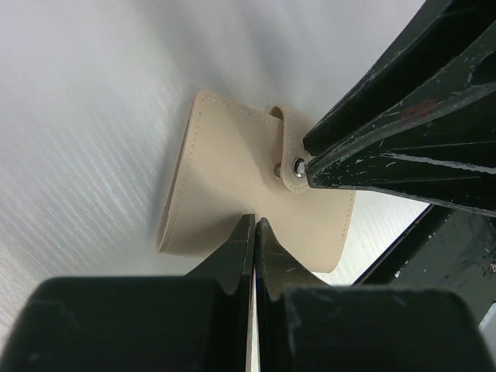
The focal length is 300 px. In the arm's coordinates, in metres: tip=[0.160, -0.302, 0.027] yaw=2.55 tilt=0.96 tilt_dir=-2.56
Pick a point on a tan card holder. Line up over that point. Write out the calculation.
Tan card holder: pixel (235, 146)
Going straight down, the gripper lands at: (240, 221)
Offset right in the picture ~ -0.010 m
Offset up in the picture ~ 0.038 m
Picture right, in the arm's axes = (cos(yaw), sin(yaw)) = (cos(2.55), sin(2.55)) = (-0.830, 0.558)
Picture up, in the arm's axes = (-sin(yaw), cos(yaw)) = (-0.558, -0.830)
Move = offset right * picture right + offset up * picture up = -0.010 * (-0.830, 0.558) + 0.038 * (-0.558, -0.830) = (-0.013, -0.037) m
Goal = tip + move = (0.160, -0.302) + (-0.013, -0.037) = (0.147, -0.339) m
Distance to move = sqrt((-0.013)**2 + (-0.037)**2) = 0.039 m
Lined up before the move (within 0.02 m)? 0.039 >= 0.02, so no
